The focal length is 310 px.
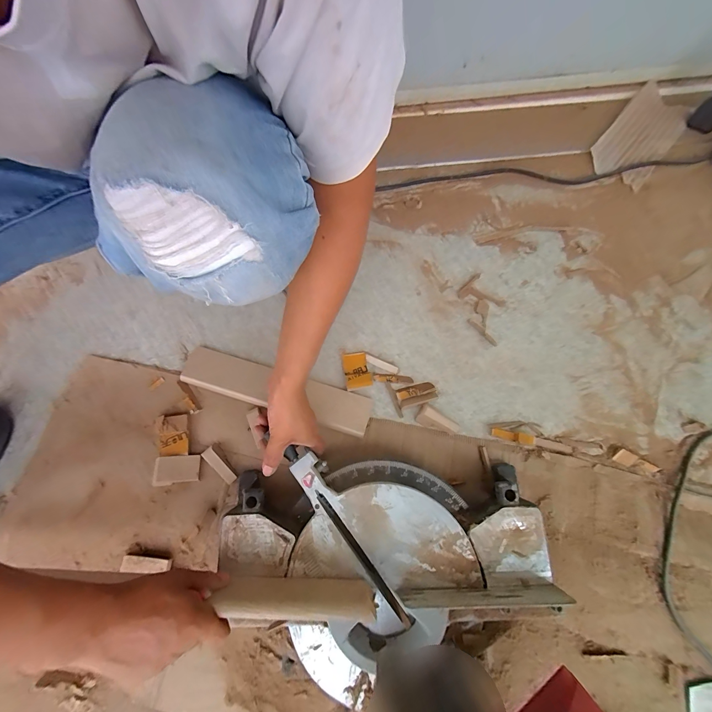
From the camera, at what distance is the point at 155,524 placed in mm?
500

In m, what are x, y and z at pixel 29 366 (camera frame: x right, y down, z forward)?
(-0.599, 0.020, 0.573)

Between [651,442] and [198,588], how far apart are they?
705mm

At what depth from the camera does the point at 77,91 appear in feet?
0.649

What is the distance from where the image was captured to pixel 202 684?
44.3 centimetres

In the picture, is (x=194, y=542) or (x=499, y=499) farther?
(x=194, y=542)

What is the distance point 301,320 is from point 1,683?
660 mm

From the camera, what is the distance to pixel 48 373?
1.867 ft

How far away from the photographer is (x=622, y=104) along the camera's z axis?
73.2 centimetres

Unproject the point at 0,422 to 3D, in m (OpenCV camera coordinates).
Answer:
(-0.597, 0.112, 0.525)

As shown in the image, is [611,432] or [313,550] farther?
[611,432]

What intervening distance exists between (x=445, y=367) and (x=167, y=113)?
0.505m

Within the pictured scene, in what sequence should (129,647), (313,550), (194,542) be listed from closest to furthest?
(129,647)
(313,550)
(194,542)

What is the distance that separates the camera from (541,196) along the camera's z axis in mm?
677

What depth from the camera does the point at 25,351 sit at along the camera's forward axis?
58.1 centimetres

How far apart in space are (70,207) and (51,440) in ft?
1.392

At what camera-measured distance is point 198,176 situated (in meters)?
0.180

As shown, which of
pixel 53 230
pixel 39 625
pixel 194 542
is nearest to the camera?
pixel 39 625

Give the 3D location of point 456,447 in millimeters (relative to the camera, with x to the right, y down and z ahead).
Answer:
(172, 157, 532)

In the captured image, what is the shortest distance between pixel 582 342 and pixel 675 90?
69.8 cm

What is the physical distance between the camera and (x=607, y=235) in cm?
64.8

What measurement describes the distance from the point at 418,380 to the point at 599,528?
361mm

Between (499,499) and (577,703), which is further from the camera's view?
(499,499)
